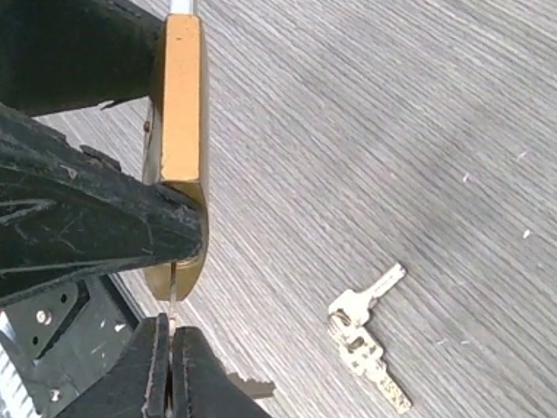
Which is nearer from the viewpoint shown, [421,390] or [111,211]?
[111,211]

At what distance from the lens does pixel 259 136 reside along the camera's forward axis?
13.74 inches

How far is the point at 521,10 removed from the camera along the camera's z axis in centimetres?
28.8

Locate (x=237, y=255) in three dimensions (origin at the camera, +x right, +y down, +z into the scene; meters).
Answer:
(-0.023, 0.025, 0.343)

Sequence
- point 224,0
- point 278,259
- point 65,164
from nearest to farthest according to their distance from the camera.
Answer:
point 65,164
point 278,259
point 224,0

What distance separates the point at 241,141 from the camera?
1.166ft

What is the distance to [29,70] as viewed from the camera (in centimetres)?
16.7

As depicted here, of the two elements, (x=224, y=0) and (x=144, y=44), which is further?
(x=224, y=0)

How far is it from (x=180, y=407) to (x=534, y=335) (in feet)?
0.669

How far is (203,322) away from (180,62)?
0.719ft

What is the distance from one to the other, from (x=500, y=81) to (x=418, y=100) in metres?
0.035

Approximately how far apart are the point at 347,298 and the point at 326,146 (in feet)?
0.252

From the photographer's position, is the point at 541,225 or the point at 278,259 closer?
the point at 541,225

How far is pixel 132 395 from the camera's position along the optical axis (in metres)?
0.093

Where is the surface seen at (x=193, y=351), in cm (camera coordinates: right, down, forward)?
(-1.6, 2.7, 11.6)

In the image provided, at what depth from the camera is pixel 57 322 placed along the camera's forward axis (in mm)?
399

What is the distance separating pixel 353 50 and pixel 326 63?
0.015 m

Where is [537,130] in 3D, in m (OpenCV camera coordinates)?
(0.102, -0.030, 0.275)

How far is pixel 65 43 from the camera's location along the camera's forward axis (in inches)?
6.44

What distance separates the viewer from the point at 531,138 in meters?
0.275

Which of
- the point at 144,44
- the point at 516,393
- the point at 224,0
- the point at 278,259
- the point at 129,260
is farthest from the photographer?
the point at 224,0

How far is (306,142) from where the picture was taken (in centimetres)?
33.2

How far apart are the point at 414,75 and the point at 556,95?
0.200 feet
